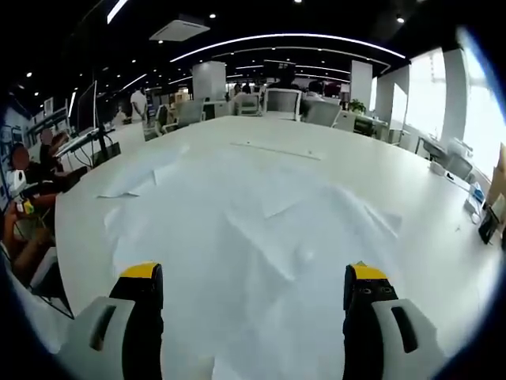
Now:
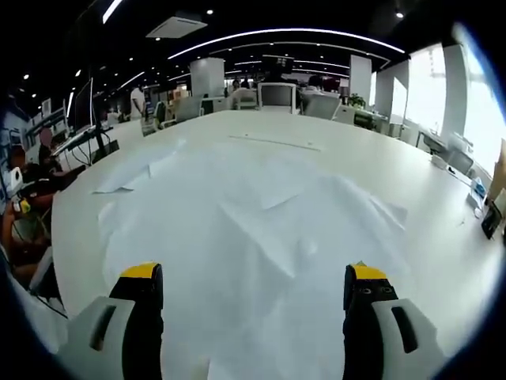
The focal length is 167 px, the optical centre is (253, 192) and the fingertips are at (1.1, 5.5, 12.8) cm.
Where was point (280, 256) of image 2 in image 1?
[279, 260]
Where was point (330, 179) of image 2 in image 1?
[329, 187]
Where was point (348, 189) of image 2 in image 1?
[345, 198]
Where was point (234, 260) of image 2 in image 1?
[237, 265]
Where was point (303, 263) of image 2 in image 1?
[301, 267]
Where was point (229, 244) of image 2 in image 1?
[232, 249]
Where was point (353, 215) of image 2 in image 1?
[349, 223]
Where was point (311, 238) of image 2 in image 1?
[310, 244]
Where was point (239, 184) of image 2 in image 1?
[241, 192]
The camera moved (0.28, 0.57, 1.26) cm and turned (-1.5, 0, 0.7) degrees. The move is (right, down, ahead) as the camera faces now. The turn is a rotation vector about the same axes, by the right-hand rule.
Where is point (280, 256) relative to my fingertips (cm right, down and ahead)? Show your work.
Match in image 1: (279, 260)
Lens distortion: small
With the camera's turn undone = (279, 260) rotated by (1.5, 0, -0.7) degrees = (280, 255)
Disparity in y = 255 - 256 = -1 px, too small to triangulate
Depth ≈ 15.6 cm
Right of the camera ≈ 2.7 cm
Down from the camera ≈ 6.4 cm
Offset = (right, down, depth) - fingertips = (2.7, 6.4, 15.6) - (1.1, 5.5, 12.8) = (1.6, 0.9, 2.8) cm
Between the fingers? no
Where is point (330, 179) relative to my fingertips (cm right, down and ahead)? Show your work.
Match in image 1: (329, 187)
Lens distortion: small
With the camera's turn undone = (329, 187) rotated by (1.5, 0, -0.7) degrees = (329, 182)
Disparity in y = 182 - 179 = 3 px, too small to triangulate
Depth ≈ 27.5 cm
Right of the camera ≈ 13.7 cm
Down from the camera ≈ -2.3 cm
Offset = (right, down, depth) - fingertips = (13.7, -2.3, 27.5) - (1.1, 5.5, 12.8) = (12.6, -7.8, 14.7) cm
Between the fingers? no
